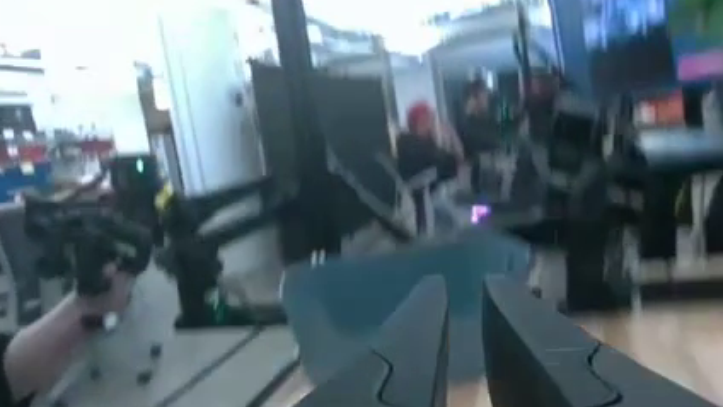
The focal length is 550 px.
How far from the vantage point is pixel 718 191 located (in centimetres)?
132.0

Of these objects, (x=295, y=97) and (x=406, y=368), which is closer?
(x=406, y=368)

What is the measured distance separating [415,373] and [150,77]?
15.742 feet

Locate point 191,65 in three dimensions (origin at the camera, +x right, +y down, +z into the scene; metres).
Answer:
(-1.348, -1.109, 4.564)

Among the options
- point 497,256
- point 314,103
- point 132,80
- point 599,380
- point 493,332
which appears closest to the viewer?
point 599,380

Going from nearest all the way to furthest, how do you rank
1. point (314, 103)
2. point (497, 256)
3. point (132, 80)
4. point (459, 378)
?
point (459, 378) → point (497, 256) → point (314, 103) → point (132, 80)

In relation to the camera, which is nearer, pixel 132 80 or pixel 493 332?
pixel 493 332

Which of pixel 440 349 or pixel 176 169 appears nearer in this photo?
pixel 440 349

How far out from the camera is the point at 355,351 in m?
0.549

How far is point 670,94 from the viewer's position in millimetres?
1092

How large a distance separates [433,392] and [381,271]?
66.2 centimetres

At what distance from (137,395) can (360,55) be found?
3.027 m

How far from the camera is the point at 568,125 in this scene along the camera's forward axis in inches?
23.64

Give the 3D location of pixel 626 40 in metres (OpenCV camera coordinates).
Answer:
(0.601, -0.371, 1.201)

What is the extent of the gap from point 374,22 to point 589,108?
4.187 meters

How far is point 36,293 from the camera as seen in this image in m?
2.889

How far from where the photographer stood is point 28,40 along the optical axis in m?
4.063

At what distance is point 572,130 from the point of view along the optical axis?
597mm

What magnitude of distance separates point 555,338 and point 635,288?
724 mm

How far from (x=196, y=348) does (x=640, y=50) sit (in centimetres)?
292.3

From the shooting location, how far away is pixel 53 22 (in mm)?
4157

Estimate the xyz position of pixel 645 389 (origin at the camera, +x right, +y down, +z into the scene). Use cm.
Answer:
(3.2, 2.1, 6.0)

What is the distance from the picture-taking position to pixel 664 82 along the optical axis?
3.597ft
